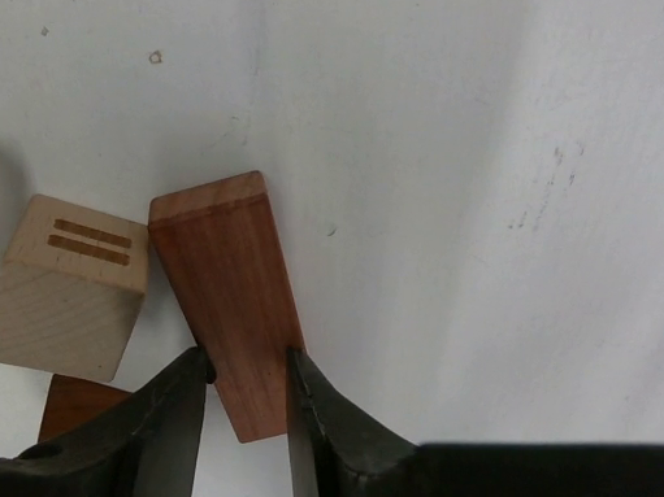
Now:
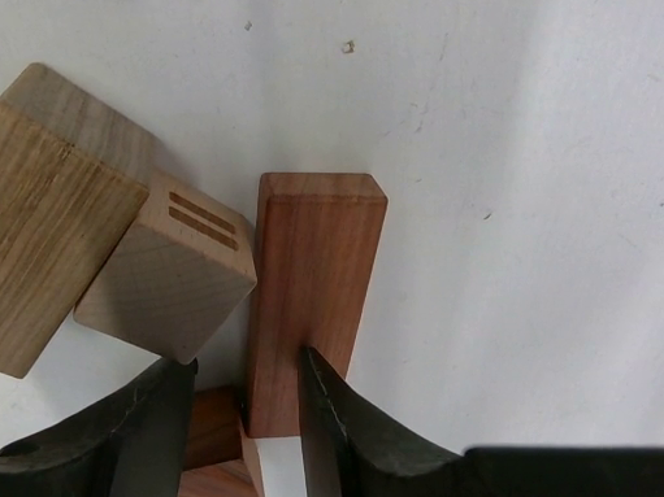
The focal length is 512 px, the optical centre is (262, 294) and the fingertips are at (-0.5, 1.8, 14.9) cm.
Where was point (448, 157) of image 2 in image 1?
[281, 171]
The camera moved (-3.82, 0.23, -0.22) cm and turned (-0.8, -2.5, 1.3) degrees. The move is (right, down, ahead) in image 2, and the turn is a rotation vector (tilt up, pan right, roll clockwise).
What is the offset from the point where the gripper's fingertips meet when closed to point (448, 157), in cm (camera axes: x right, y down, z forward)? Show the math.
Same point in image 1: (281, 171)
Lens distortion: small
Without the rotation = (281, 171) rotated by (0.8, 2.5, -1.3) degrees = (301, 162)
Disparity in x = 301 − 448 = -147 px
Pixels from centre = 301 − 262 = 39 px
Depth = (focal length × move right − pixels from centre × move ahead) ÷ disparity = (512 × (-3.82) − 39 × (-0.22)) ÷ (-147) = (-1955.84 − (-8.58)) ÷ (-147) = -1947.26 ÷ (-147) = 13.2 cm
Right of the camera = (x − centre x) × depth ÷ focal length = (448 − 262) × 13.2 ÷ 512 = 4.8 cm
Down from the camera = (y − centre y) × depth ÷ focal length = (157 − 294) × 13.2 ÷ 512 = -3.5 cm
From the fingertips = (right, down, depth) − fingertips = (4.8, -3.5, 13.2) − (-0.5, 1.8, 14.9) = (5.3, -5.3, -1.7) cm
Between the fingers? no
